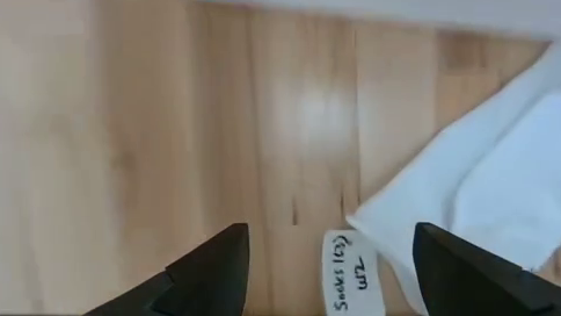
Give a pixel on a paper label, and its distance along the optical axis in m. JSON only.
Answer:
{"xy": [354, 278], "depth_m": 0.194}

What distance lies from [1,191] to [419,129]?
8.41 inches

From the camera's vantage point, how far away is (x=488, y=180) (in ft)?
0.673

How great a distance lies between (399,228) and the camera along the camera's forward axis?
0.656 ft

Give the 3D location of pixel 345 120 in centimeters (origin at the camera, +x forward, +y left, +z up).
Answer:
(19.7, -3.4, 1.9)

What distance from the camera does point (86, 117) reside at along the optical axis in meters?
0.186

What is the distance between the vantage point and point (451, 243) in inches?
3.38

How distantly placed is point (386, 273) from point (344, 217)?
4.1cm

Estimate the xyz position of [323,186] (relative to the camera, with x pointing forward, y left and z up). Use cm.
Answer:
(20.0, -2.3, -1.5)

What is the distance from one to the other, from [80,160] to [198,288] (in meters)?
0.149

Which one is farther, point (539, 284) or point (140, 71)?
point (140, 71)

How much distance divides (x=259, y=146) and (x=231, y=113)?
2.2 centimetres

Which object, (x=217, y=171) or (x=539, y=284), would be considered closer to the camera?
(x=539, y=284)

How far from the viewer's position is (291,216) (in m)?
0.200

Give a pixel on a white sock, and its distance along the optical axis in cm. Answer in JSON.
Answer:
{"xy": [522, 186], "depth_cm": 20.7}

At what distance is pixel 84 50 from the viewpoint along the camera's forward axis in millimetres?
182

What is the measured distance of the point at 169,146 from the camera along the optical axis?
191 millimetres

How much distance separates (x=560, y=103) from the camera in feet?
0.670
